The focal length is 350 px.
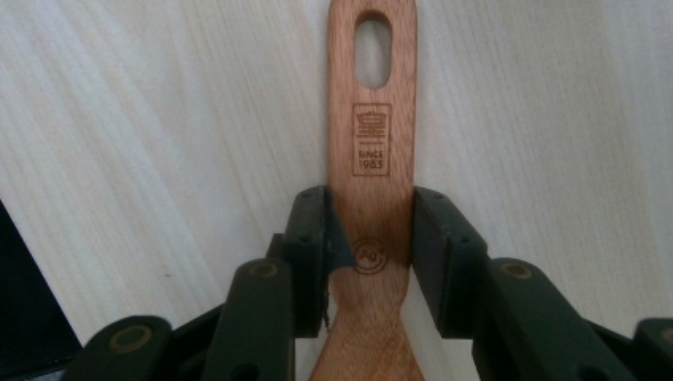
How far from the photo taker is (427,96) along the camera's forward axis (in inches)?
4.25

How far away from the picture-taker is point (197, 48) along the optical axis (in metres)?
0.104

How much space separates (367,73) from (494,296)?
60 millimetres

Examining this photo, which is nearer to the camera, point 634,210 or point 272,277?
point 272,277

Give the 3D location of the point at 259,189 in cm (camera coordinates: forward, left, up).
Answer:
(11.3, 2.5, 0.0)

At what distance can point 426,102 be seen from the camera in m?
0.107

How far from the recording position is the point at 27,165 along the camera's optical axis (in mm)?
111

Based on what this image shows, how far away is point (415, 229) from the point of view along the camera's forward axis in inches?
3.62

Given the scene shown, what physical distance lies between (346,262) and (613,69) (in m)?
0.103

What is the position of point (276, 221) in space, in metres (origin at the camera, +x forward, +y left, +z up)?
(0.116, 0.020, -0.010)

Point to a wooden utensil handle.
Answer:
[373, 143]

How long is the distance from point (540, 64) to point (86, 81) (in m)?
0.140

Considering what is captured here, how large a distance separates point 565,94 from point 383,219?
2.88 inches

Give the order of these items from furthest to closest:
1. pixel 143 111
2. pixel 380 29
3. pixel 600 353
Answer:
1. pixel 143 111
2. pixel 380 29
3. pixel 600 353

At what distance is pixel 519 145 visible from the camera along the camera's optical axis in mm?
111

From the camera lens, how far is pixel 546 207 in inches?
4.57

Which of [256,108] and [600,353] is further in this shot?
[256,108]

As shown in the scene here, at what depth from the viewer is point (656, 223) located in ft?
0.387
